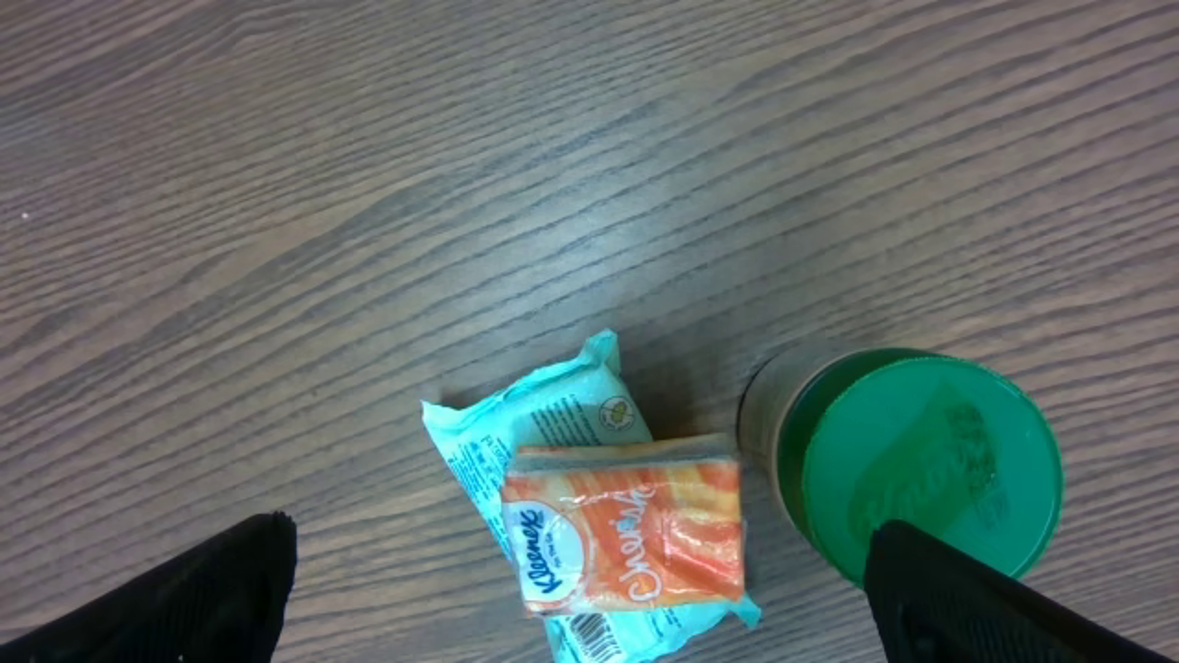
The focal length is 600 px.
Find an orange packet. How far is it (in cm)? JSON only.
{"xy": [619, 512], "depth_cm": 17.6}
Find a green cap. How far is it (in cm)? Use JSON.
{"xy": [931, 450], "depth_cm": 14.9}
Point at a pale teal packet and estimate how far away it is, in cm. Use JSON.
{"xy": [566, 407], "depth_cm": 20.7}
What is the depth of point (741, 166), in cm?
23.3
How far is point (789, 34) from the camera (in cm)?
23.0
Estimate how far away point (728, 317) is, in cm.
23.5
